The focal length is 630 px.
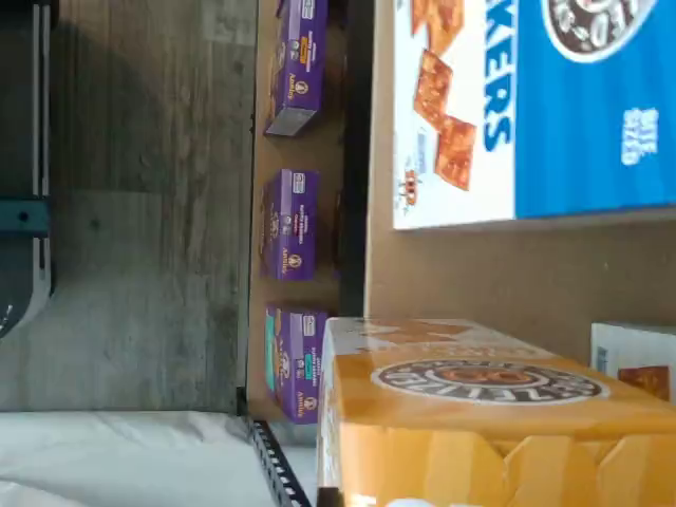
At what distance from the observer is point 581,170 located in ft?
0.602

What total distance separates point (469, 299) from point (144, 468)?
765 mm

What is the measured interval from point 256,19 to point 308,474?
733 millimetres

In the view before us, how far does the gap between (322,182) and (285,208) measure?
22.7cm

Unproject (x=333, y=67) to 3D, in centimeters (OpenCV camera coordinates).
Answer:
(-2.2, -31.3, 100.9)

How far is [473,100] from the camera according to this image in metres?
0.248

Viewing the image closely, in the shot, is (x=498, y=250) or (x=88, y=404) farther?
(x=88, y=404)

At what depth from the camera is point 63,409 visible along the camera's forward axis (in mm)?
983

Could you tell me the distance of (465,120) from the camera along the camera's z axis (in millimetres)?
255

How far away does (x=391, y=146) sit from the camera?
13.67 inches

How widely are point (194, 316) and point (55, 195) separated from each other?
279 mm

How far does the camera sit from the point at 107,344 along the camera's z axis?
0.998 meters

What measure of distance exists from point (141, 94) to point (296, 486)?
0.655 m

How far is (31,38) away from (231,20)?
0.434 metres

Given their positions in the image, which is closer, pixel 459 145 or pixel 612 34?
pixel 612 34

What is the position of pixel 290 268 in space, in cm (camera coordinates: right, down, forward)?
(-7.0, 0.5, 79.1)

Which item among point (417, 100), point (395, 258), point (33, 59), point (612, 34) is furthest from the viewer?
point (33, 59)

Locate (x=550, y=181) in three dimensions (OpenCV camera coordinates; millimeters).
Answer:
(63, -26, 198)

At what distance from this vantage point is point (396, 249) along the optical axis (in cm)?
34.9

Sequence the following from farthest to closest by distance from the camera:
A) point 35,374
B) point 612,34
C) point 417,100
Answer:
point 35,374
point 417,100
point 612,34

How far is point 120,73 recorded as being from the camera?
1002 mm

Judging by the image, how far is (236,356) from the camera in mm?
1049

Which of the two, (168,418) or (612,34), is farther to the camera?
(168,418)
